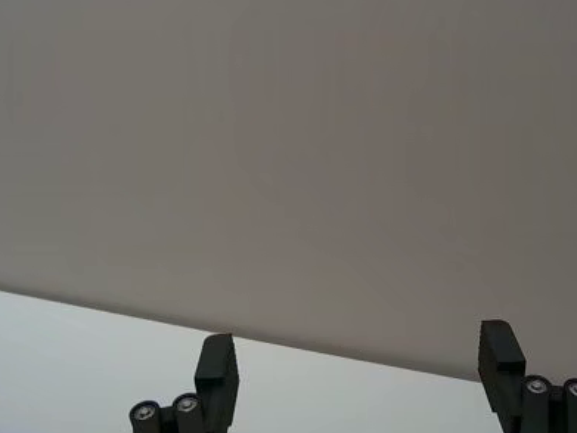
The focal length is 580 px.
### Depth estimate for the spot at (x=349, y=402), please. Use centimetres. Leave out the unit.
41.5

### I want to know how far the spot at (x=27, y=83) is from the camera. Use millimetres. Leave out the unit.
461

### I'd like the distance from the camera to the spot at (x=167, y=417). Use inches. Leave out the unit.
5.7

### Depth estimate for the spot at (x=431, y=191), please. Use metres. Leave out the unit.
0.382

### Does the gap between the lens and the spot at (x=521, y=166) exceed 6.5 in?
Yep

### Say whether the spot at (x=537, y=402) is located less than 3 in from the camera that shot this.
Nope

